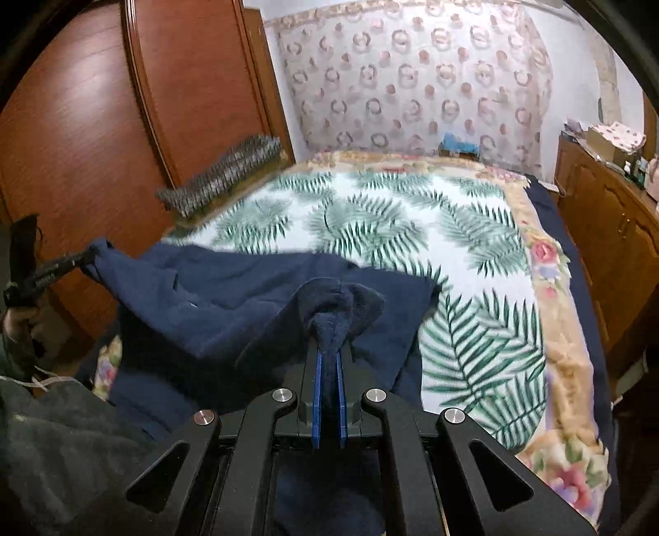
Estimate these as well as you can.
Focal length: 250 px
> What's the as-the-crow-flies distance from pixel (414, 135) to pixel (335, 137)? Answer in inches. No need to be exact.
Roughly 29 in.
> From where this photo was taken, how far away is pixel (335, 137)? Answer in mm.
Maybe 2096 mm.
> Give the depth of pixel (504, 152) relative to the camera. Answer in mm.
That's 1466 mm.
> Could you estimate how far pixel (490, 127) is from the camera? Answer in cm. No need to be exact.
I'd say 140 cm.
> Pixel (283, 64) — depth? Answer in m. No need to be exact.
Looks like 1.66 m.
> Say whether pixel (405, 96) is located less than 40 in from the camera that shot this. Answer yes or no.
No.
